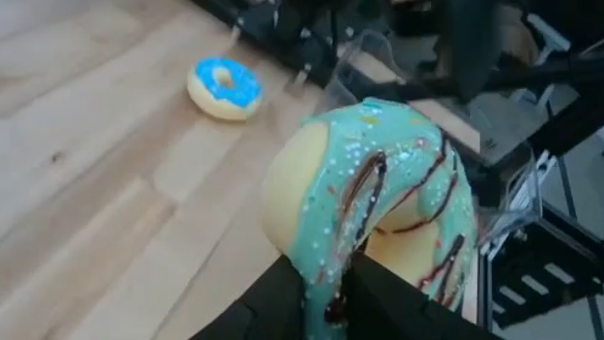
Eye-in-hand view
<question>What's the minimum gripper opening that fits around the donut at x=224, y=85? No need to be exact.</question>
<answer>Just about 0.08m.</answer>
